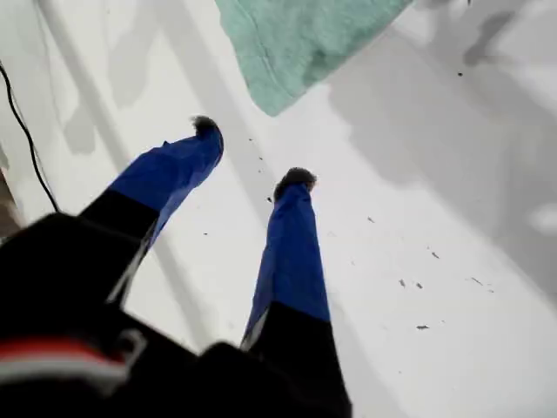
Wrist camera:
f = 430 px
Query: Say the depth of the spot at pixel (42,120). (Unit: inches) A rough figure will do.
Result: 19 in
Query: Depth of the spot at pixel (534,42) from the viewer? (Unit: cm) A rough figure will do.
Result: 15 cm
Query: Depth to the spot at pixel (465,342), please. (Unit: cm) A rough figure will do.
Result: 21 cm
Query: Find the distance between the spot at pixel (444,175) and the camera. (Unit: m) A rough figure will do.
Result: 0.19 m
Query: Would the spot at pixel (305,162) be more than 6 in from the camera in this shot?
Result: yep
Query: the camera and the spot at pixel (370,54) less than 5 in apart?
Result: nope
